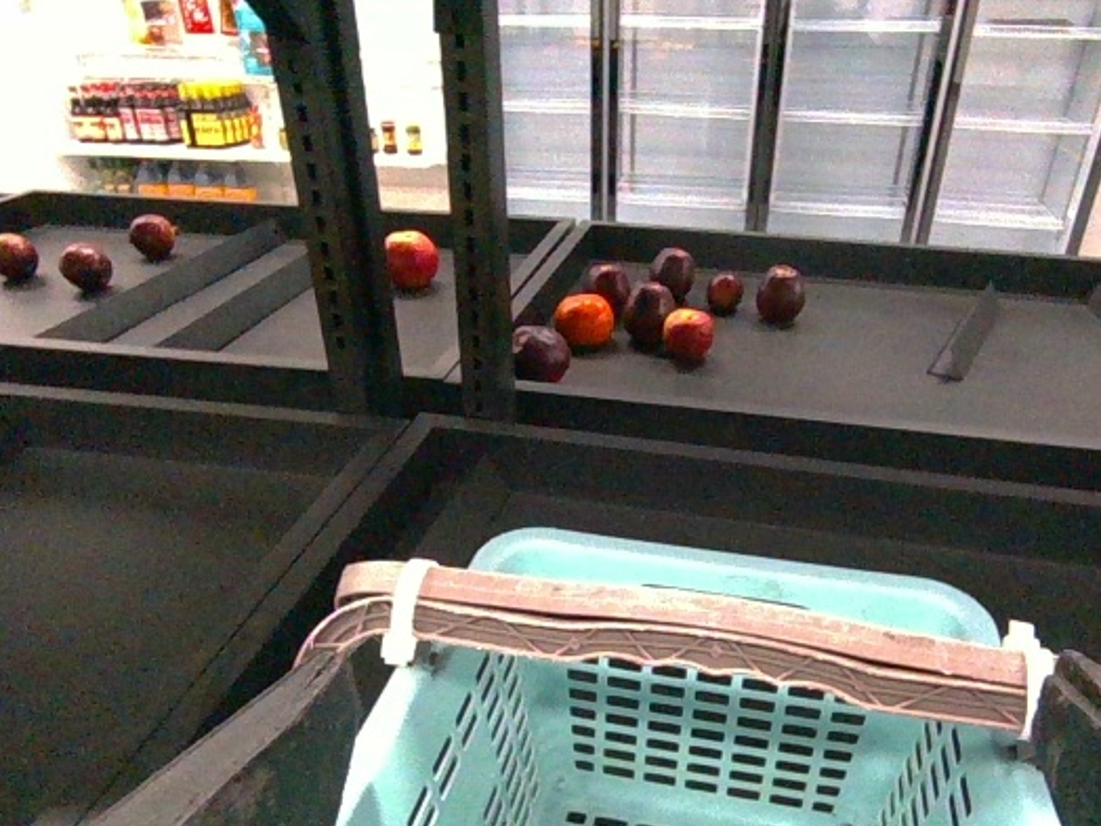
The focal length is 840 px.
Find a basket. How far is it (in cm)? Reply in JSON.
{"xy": [595, 824], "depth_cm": 55.3}
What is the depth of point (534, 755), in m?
0.539
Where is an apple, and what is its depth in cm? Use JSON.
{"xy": [688, 331], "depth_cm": 124.1}
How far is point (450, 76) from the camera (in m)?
0.720
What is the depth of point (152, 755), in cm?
52.1
